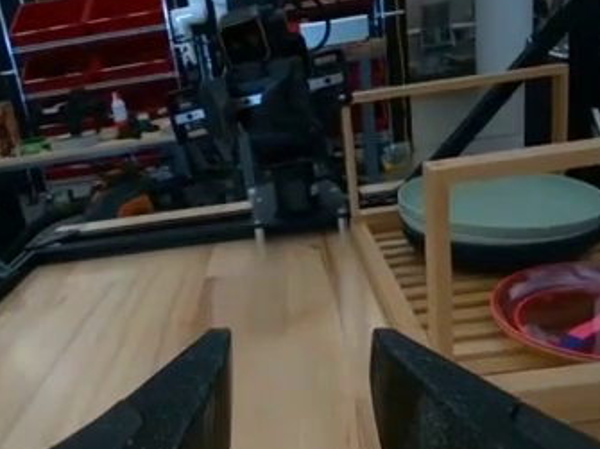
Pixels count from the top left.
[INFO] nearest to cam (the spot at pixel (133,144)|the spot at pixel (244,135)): The spot at pixel (244,135).
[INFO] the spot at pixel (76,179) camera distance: 3.48 m.
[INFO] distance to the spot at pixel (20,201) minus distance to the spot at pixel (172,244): 2.41 m.
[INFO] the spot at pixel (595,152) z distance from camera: 0.31 m.
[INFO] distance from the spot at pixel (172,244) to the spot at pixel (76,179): 2.99 m.
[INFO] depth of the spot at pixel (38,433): 0.40 m.
